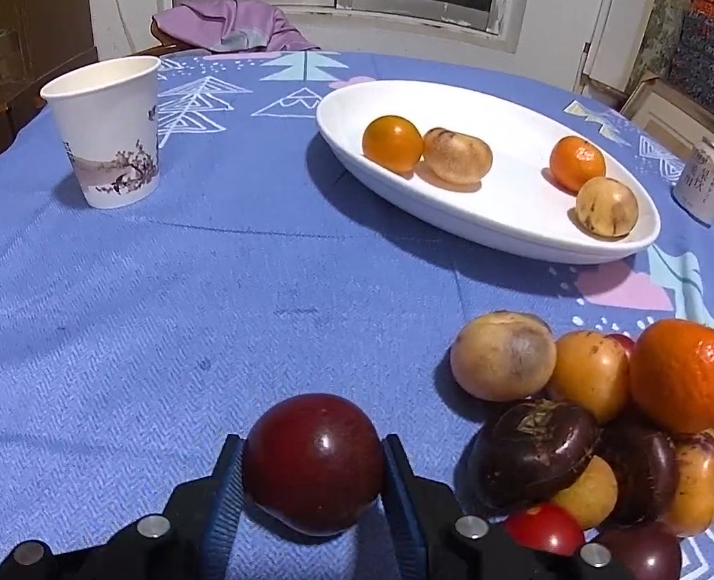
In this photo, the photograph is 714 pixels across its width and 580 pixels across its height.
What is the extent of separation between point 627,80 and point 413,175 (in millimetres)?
1637

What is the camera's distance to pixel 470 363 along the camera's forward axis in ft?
0.47

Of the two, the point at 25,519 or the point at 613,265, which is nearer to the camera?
the point at 25,519

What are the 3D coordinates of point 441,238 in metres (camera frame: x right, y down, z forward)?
(0.048, -0.030, 0.236)

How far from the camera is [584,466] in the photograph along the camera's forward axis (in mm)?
113

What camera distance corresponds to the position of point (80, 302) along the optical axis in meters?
0.17

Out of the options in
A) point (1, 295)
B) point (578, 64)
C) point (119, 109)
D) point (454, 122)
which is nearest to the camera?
point (1, 295)

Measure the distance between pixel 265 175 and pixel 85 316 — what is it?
0.15 m

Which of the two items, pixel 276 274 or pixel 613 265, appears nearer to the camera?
pixel 276 274

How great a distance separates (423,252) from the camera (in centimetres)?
22.5

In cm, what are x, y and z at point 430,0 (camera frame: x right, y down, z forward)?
(28.5, -102.1, 121.7)

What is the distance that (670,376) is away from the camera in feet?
0.36

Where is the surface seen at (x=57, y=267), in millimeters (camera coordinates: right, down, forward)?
(-155, -17, 182)

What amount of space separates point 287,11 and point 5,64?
86.0 centimetres

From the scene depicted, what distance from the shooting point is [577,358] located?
14.4cm

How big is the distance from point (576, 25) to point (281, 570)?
5.616 ft

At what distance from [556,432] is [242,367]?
11.6 centimetres

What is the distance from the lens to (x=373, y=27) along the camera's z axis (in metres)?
1.19

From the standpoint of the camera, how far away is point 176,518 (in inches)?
2.89

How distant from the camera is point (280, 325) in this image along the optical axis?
17.6 cm

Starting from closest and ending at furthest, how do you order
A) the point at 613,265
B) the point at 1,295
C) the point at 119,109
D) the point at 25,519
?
the point at 25,519 → the point at 1,295 → the point at 119,109 → the point at 613,265

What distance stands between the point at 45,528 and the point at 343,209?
21.8 centimetres

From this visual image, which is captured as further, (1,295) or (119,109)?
(119,109)
